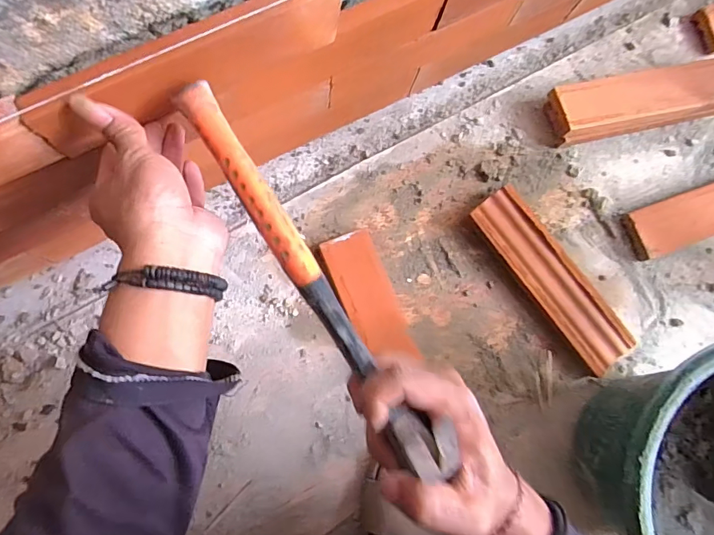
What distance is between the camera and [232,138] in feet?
0.978

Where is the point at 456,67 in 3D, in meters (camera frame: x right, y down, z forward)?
(0.123, -0.249, 0.564)

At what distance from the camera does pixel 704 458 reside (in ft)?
1.596

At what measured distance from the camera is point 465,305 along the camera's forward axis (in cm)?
52.4

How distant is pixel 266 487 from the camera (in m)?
0.471

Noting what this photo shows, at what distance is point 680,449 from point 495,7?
1.644 feet

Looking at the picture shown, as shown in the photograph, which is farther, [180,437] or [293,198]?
[293,198]

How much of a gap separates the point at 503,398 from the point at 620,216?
0.258 metres

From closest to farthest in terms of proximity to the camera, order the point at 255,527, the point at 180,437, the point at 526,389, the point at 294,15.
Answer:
the point at 180,437 < the point at 294,15 < the point at 255,527 < the point at 526,389

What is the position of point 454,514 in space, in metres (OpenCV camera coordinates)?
(0.049, 0.127, 0.233)

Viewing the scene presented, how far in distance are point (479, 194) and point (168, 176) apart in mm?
385

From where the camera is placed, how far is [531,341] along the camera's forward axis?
0.522 meters

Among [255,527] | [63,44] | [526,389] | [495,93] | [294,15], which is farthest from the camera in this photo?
[495,93]

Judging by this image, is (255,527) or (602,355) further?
(602,355)

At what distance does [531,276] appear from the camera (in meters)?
0.508

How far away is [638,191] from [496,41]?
0.813ft

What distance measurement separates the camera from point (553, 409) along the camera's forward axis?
20.09 inches

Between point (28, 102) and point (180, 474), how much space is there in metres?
0.250

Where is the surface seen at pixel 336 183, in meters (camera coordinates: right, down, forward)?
(-0.026, -0.100, 0.529)

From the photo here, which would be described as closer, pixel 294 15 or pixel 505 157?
pixel 294 15

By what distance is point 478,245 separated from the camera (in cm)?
53.5

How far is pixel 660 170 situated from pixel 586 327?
228 millimetres

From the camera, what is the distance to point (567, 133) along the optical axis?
538mm
